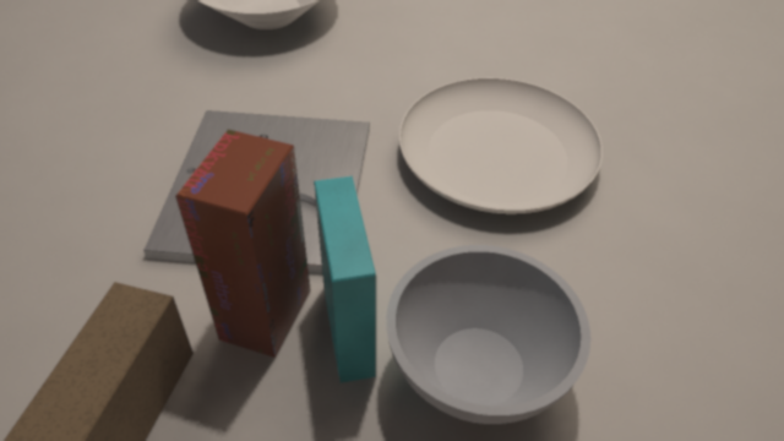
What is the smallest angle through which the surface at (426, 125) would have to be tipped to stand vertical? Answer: Roughly 64°.
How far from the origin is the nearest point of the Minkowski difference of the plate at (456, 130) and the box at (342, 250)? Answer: Roughly 8.2 cm.
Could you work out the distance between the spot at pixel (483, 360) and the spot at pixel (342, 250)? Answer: Roughly 11.2 cm.
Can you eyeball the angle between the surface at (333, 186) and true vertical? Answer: Roughly 90°.
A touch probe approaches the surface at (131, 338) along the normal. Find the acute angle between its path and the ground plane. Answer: Roughly 90°.
